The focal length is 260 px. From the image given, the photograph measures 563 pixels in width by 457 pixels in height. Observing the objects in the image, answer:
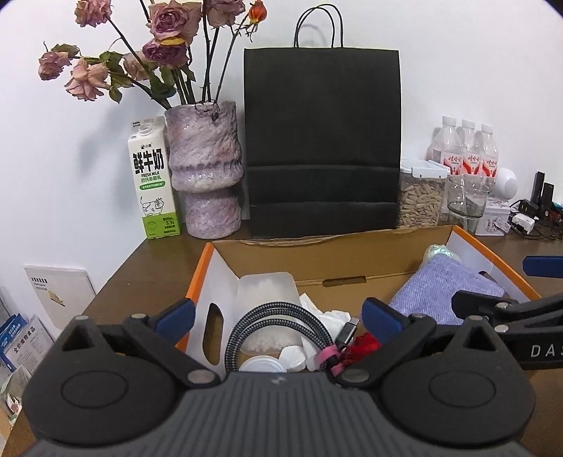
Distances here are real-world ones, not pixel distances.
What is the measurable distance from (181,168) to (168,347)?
1.264ft

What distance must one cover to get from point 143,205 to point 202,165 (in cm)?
16.0

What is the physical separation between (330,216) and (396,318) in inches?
13.80

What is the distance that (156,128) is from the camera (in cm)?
41.8

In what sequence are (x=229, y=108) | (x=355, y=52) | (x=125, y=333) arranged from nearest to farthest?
(x=125, y=333) < (x=355, y=52) < (x=229, y=108)

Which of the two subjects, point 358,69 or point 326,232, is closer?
point 358,69

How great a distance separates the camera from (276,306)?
219 mm

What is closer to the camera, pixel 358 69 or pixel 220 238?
pixel 358 69

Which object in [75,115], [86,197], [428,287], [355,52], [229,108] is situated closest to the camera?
[428,287]

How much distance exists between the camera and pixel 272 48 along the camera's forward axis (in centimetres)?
34.1

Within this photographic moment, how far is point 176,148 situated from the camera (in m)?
0.40

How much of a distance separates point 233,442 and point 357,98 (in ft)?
1.42

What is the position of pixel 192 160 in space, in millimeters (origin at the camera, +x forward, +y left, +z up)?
(394, 139, 120)

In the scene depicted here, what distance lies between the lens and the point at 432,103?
44.7 cm

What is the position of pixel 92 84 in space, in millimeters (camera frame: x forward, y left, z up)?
(258, 269, 218)

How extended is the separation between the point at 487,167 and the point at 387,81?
33.8 centimetres

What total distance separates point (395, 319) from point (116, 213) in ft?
2.22

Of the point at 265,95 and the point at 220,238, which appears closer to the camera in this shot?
the point at 265,95

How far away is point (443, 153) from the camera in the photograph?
443 mm

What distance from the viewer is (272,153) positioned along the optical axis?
1.335ft

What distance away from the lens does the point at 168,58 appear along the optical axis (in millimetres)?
272

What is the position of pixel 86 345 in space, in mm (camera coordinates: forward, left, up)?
(72, 71, -41)

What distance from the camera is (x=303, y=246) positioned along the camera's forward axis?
31.1 cm
